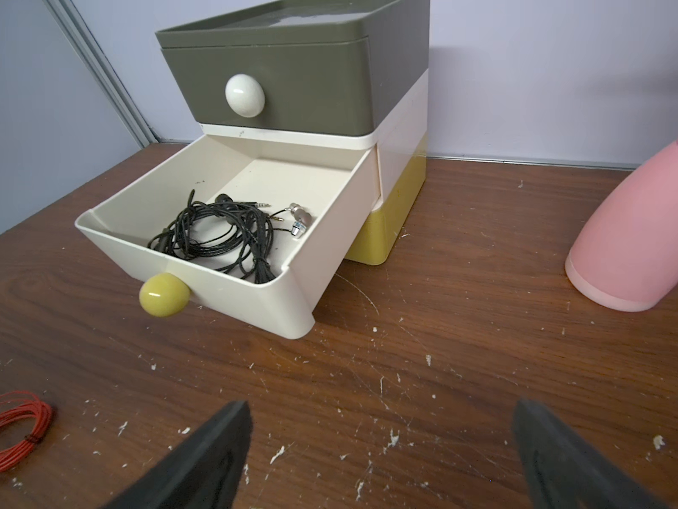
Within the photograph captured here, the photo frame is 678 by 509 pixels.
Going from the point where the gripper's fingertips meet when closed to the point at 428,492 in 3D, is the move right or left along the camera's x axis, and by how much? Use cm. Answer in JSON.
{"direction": "right", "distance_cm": 5.0}

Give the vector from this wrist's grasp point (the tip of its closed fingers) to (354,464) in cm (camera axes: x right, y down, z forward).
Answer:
(0.1, 9.5, 11.7)

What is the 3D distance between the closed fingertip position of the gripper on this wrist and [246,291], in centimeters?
11.6

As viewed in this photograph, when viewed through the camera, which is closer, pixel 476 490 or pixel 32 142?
pixel 476 490

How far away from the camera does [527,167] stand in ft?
1.402

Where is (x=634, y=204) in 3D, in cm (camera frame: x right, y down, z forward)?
(23.8, -3.8, 20.2)

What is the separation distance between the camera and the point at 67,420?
0.287 m

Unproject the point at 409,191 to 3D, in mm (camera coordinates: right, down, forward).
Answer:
(98, -78, 375)

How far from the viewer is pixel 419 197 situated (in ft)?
1.383

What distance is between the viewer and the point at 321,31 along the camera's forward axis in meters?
0.197

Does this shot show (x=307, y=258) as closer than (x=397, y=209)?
Yes

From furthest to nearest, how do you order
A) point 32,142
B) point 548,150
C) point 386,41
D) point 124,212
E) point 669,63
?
point 32,142, point 548,150, point 669,63, point 124,212, point 386,41

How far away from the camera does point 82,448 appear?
0.872 feet

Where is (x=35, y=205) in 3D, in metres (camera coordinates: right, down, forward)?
(-0.573, -0.087, 0.618)

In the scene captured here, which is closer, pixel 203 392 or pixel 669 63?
pixel 203 392

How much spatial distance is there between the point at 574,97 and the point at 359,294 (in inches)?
15.64

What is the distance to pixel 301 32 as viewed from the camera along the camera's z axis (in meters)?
0.203

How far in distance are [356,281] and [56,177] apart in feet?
2.221

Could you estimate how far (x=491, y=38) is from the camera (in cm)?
36.6

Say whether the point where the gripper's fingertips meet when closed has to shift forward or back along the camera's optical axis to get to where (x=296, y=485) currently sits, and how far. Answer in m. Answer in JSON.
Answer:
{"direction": "forward", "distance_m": 0.116}

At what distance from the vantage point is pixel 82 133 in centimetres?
66.1

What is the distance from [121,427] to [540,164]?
60.9 centimetres

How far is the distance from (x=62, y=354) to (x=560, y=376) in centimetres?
50.2

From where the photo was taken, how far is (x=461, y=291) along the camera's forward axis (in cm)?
29.4

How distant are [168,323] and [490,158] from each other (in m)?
0.521

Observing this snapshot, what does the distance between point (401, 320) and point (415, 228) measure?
0.451 ft

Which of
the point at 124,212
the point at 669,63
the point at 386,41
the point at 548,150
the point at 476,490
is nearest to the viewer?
the point at 476,490
